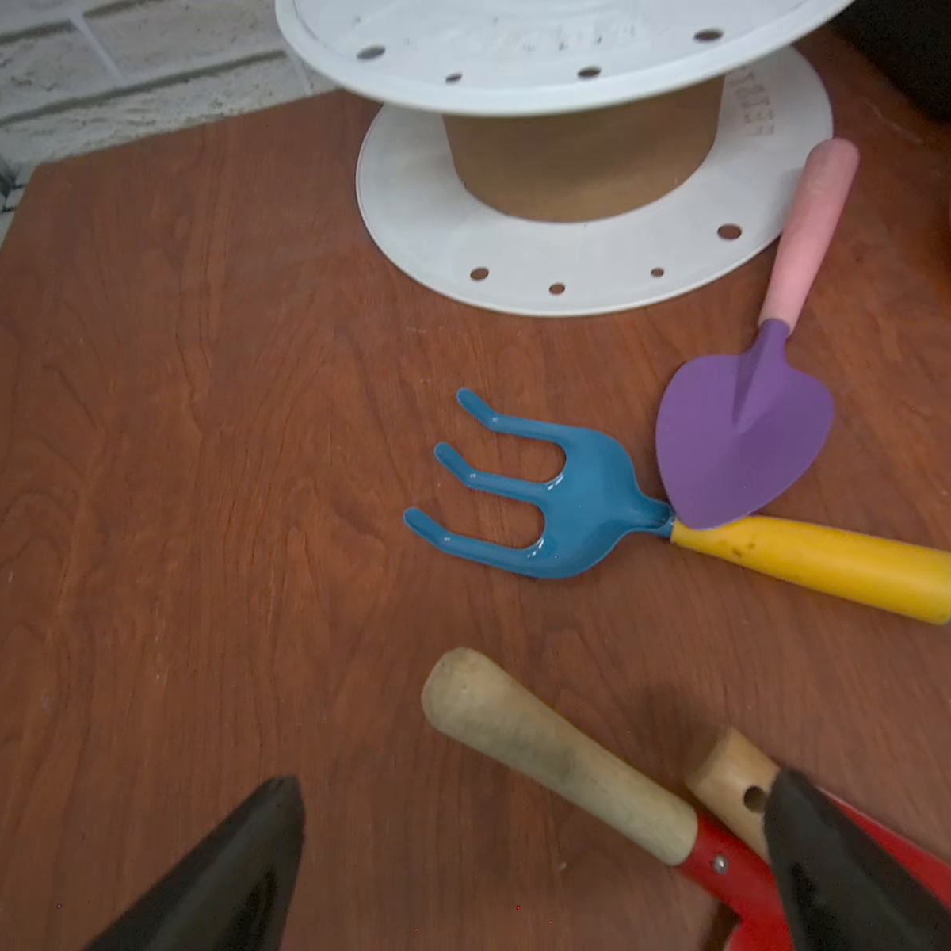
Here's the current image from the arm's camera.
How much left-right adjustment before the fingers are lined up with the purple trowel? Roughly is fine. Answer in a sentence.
The off-center distance of the purple trowel from the gripper centerline is 4 in right.
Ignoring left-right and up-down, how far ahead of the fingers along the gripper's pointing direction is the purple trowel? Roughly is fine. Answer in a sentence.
Along the tool axis, the purple trowel sits beyond the tool tip by 7 in.
